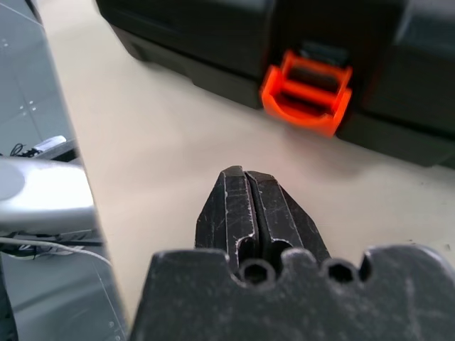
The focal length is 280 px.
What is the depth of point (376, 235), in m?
0.102
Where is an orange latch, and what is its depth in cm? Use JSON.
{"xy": [307, 92], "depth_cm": 10.1}
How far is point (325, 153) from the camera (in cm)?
11.8
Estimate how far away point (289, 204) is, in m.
0.073
